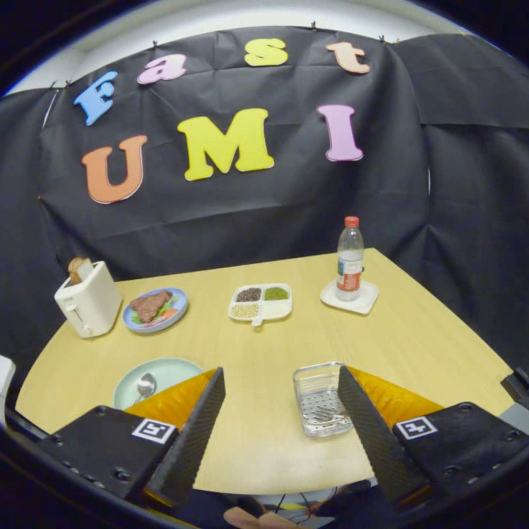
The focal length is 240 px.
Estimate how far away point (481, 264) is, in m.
0.681
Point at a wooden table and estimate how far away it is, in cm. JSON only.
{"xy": [397, 337], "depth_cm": 43.3}
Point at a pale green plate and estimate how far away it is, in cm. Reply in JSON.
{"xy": [169, 371], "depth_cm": 37.6}
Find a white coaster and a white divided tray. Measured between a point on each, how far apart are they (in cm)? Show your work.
White coaster: at (350, 297), depth ~ 56.2 cm
White divided tray: at (260, 302), depth ~ 58.3 cm
Difference across the image ~ 22.2 cm
Depth difference = 58.3 - 56.2 = 2.1 cm
Total distance = sqrt(difference across the image**2 + depth difference**2) = sqrt(22.2**2 + 2.1**2) = 22.3 cm
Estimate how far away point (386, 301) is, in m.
0.559
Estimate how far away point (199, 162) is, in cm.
78.8
